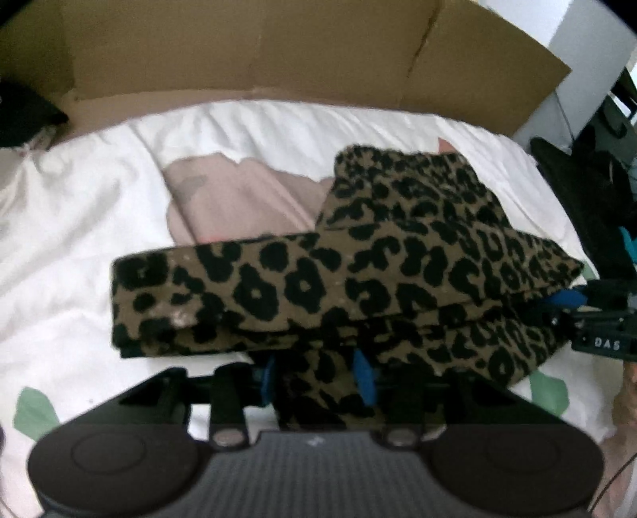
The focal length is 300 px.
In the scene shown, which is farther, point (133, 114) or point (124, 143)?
point (133, 114)

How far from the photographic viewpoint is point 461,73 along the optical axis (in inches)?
11.37

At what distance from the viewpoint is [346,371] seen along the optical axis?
14.2 centimetres

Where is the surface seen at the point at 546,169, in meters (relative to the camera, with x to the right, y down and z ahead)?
(0.400, -0.199, 0.373)

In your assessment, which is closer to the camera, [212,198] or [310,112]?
[212,198]

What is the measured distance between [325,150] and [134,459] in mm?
277

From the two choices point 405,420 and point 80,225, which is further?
point 80,225

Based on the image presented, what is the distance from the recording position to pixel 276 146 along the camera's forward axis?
9.84 inches

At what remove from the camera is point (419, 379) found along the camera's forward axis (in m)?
0.088

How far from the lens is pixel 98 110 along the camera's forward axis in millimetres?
267

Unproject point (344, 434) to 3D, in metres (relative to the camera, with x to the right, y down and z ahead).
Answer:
(0.006, 0.034, 0.059)

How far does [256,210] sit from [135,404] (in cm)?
16.0

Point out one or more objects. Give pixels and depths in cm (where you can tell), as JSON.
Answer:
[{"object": "folded leopard-print garment", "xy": [358, 271]}, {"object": "white patterned bedsheet", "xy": [80, 223], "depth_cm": 16.6}, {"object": "flattened brown cardboard sheet", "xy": [259, 52], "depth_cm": 28.0}]

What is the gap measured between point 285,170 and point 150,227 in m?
0.120

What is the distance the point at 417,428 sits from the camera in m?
0.060

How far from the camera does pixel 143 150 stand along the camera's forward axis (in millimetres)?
206

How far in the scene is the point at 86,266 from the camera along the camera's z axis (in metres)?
0.159

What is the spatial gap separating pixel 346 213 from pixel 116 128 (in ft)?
0.812
